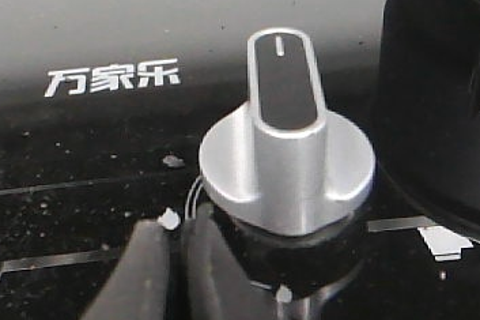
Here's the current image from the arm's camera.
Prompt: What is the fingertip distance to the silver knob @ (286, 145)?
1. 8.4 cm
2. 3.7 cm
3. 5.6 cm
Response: 2. 3.7 cm

